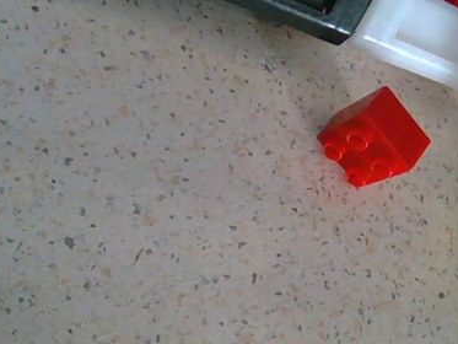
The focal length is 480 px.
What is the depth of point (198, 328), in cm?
17.9
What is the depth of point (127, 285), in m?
0.171
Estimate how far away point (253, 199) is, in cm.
19.7
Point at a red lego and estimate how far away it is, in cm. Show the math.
Location: (373, 138)
Endpoints: (342, 166), (408, 113)
Apparent size = sqrt((408 - 342)^2 + (166 - 113)^2) = 85 px
Real size ≈ 3.4 cm
Distance from the camera = focal length * real size / apparent size = 480 * 3.4 / 85 = 19.2 cm
